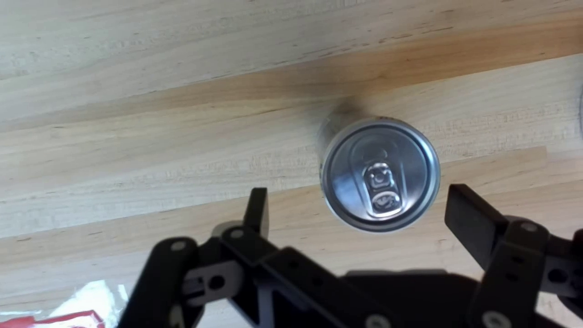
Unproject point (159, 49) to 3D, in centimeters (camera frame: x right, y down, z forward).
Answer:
(-10.6, -9.1, 26.1)

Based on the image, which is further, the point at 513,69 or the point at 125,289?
the point at 125,289

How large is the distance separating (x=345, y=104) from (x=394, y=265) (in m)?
0.144

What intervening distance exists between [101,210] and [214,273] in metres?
0.221

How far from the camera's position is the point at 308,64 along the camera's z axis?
0.259 m

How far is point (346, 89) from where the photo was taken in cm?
26.1

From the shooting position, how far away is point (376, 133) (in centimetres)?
14.8

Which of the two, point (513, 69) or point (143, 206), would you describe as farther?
point (143, 206)

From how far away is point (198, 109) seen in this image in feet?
0.881

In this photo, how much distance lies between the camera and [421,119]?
0.865ft

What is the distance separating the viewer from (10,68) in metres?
0.268

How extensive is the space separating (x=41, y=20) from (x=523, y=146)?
390 mm

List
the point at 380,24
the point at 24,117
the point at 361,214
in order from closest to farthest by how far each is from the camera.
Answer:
the point at 361,214 → the point at 380,24 → the point at 24,117

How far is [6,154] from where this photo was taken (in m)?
0.280

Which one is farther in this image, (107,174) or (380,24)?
(107,174)

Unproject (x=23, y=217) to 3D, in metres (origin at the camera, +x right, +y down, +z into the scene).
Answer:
(-0.234, 0.045, 0.290)

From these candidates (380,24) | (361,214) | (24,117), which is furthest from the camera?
(24,117)

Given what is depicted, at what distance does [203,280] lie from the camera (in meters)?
0.113

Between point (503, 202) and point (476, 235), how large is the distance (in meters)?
0.169

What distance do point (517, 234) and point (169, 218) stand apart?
0.252 meters

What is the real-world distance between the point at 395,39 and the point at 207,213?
0.205m

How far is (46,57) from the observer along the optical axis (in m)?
0.266

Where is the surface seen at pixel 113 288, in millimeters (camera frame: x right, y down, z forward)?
(-162, 110, 298)
